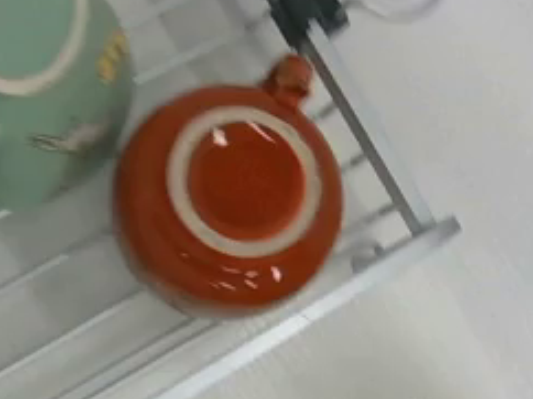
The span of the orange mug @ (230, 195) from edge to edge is 8 centimetres.
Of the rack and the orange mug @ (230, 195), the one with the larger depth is the rack.
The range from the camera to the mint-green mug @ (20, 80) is 27 centimetres.
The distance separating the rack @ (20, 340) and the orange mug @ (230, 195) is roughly 13 centimetres.
